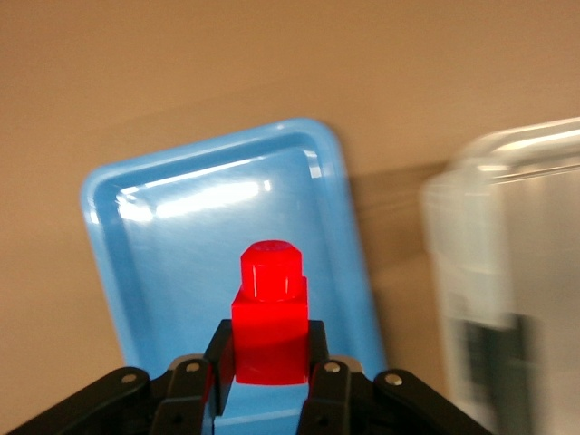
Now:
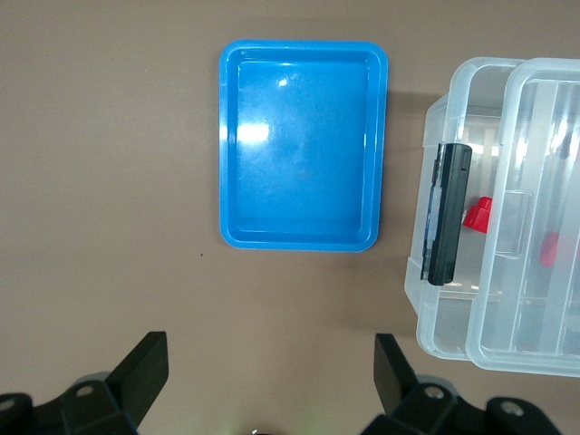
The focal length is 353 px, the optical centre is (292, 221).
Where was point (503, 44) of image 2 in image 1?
[521, 56]
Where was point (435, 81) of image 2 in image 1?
[423, 142]
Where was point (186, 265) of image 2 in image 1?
out of view
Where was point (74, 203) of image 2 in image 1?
out of view
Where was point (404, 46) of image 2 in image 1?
[358, 103]
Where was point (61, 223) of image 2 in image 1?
out of view
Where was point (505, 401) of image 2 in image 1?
on the gripper
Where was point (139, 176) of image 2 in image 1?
[27, 380]
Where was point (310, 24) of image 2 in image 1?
[204, 109]
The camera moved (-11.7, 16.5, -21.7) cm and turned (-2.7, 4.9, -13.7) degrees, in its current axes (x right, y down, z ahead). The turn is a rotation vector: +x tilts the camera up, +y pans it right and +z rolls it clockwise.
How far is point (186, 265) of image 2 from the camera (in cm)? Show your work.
Same point in image 1: out of view, so can't triangulate
Estimated depth: about 63.2 cm
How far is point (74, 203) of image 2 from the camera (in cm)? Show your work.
Same point in image 1: out of view, so can't triangulate
Estimated depth: about 61.8 cm
